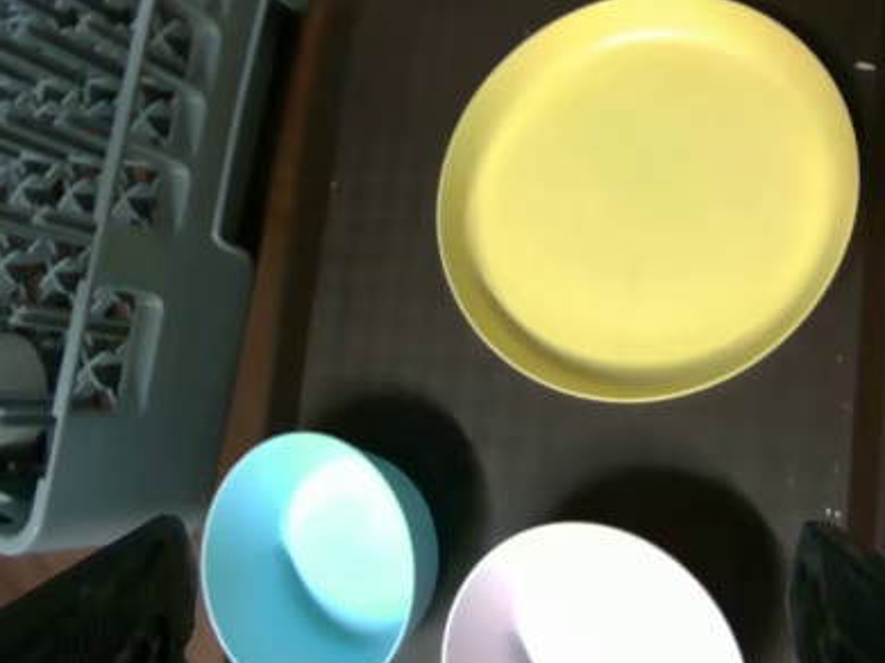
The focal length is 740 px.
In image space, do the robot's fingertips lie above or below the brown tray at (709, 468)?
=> In the picture, the robot's fingertips are below the brown tray at (709, 468).
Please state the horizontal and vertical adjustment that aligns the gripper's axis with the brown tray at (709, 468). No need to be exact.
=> It's 9 centimetres right and 12 centimetres down in the gripper's frame.
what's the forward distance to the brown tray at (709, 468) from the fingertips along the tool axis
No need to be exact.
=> It's 19 centimetres.
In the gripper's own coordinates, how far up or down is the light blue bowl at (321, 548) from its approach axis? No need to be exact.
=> Move 20 centimetres down.
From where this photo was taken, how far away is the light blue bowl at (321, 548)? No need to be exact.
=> It's 38 centimetres away.
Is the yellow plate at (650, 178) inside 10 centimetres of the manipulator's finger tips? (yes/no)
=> No.
